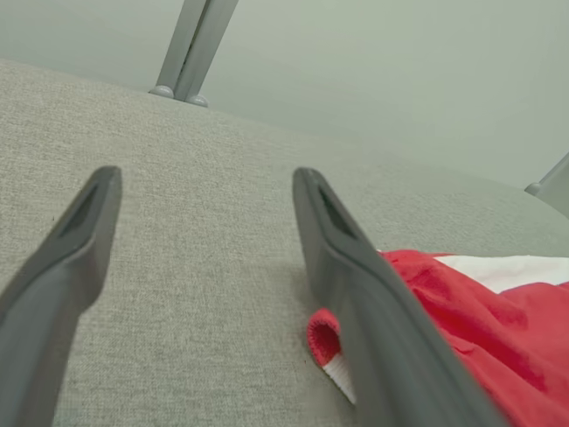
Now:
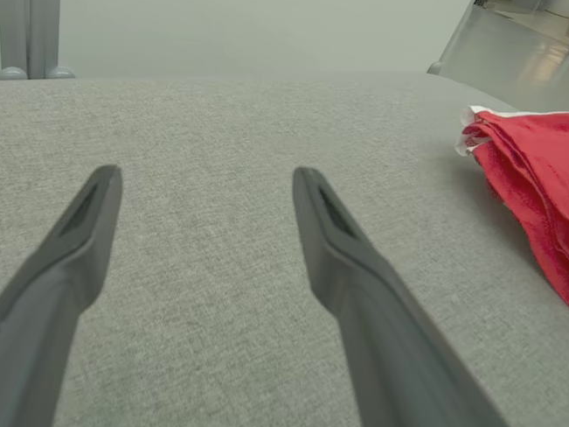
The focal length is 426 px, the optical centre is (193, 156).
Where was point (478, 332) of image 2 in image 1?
hidden
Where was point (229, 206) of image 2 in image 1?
hidden
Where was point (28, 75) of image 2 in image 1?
[173, 95]
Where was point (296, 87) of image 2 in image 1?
[407, 170]
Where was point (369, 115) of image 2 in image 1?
[466, 212]
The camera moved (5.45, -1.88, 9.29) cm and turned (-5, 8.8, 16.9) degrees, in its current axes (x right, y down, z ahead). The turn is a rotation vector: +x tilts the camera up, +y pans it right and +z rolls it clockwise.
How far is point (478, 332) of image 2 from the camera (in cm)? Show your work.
Same point in image 1: hidden, so can't triangulate
Depth ≈ 18.8 cm
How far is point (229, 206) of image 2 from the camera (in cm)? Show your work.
Same point in image 1: hidden, so can't triangulate
Depth ≈ 22.1 cm
